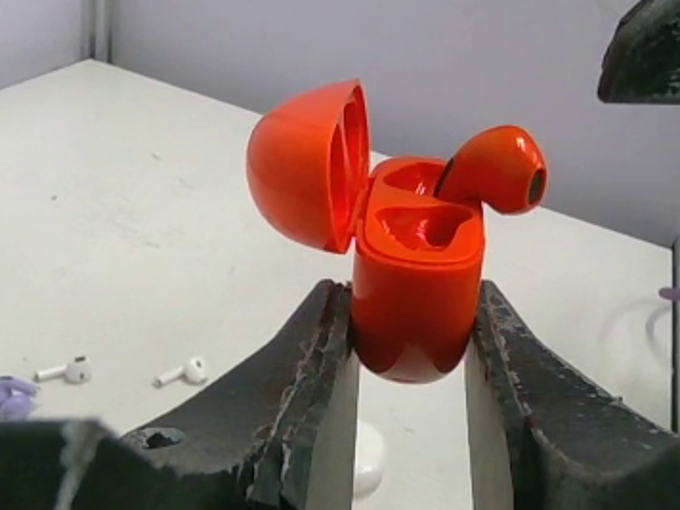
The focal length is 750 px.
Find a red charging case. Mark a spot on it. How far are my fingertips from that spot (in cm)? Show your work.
Where the fingertips would meet: pixel (413, 298), depth ≈ 14.9 cm
Red charging case: pixel (419, 256), depth ≈ 11.1 cm
Forward = object depth − fingertip depth = 11.1 − 14.9 = -3.8 cm
Right of the fingertips ≈ 0.1 cm
Down from the fingertips ≈ -1.1 cm
Straight-line distance = √(forward² + right² + down²) = √((-3.8)² + 0.1² + (-1.1)²) = 4.0 cm
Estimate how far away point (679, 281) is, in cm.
72.0
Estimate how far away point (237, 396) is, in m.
0.088
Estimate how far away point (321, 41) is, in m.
0.843
